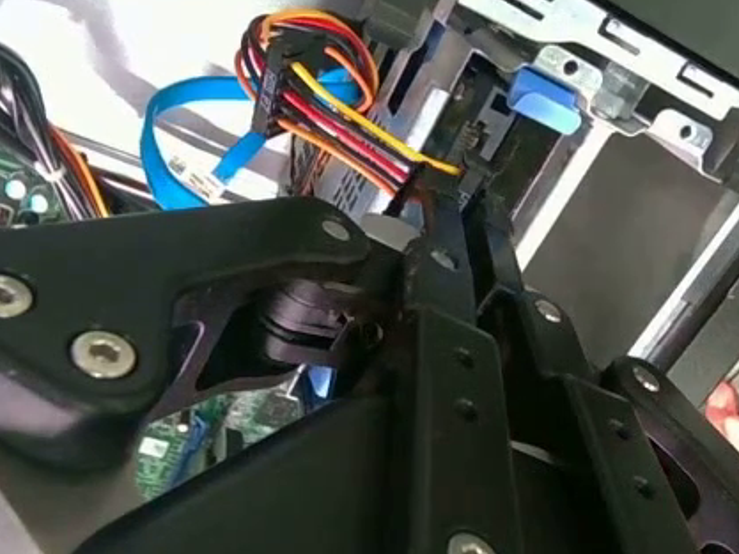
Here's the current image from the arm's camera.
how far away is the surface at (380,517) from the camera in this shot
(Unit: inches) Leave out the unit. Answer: 2.9
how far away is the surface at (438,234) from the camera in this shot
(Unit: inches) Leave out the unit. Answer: 5.3
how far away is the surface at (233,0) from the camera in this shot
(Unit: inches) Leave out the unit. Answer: 11.3
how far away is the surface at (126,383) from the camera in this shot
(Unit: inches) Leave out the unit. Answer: 2.8
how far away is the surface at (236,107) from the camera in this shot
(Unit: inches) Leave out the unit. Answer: 12.2
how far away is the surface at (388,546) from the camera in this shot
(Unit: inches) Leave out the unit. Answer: 2.7
